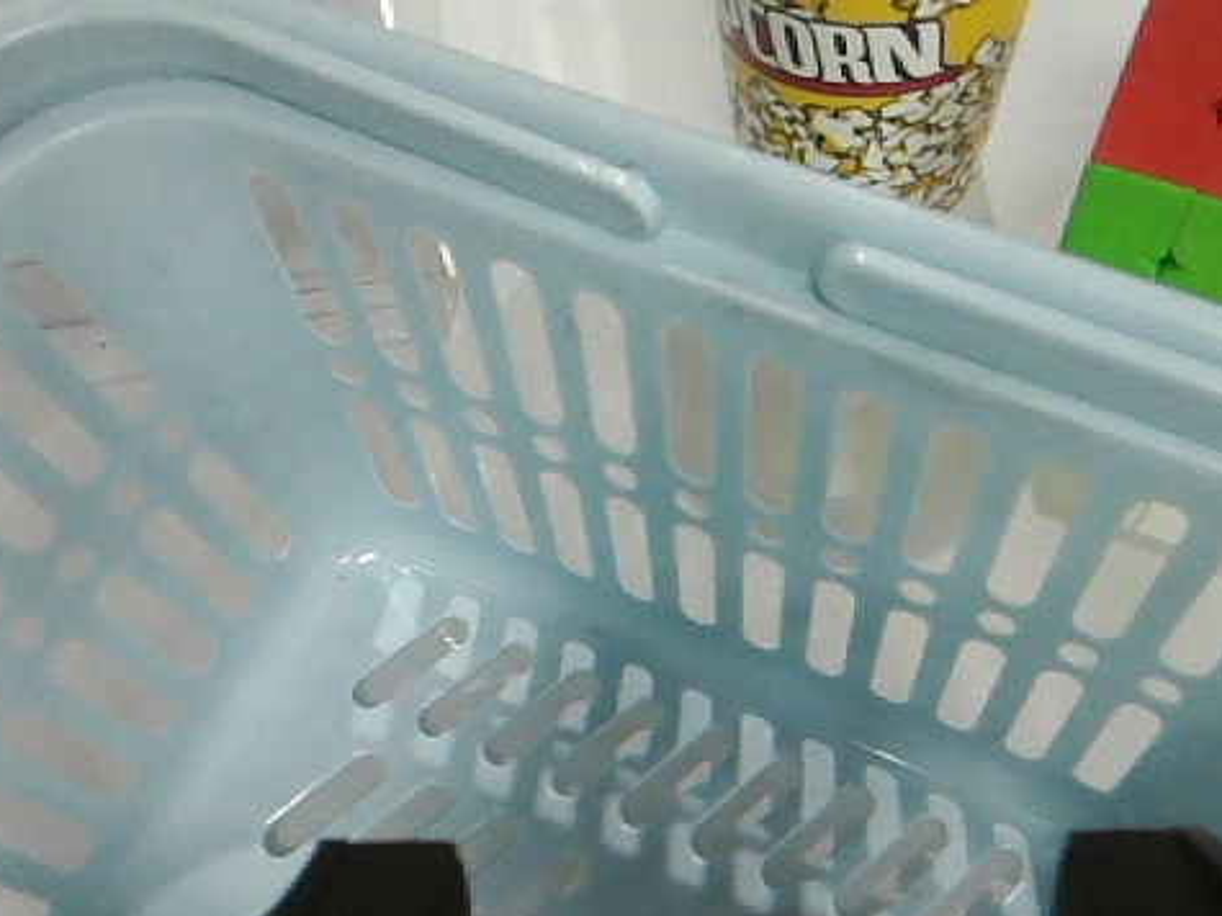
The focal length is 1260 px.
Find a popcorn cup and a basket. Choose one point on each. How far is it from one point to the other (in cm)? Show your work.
Popcorn cup: pixel (873, 91), depth ≈ 35.9 cm
Basket: pixel (443, 448), depth ≈ 33.1 cm
Difference across the image ≈ 15.5 cm
Depth difference = 35.9 − 33.1 = 2.8 cm
Straight-line distance = √(difference across the image² + depth difference²) = √(15.5² + 2.8²) = 15.8 cm
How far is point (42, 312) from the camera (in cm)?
25.8
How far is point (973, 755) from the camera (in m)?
0.351
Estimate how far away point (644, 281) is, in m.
0.231
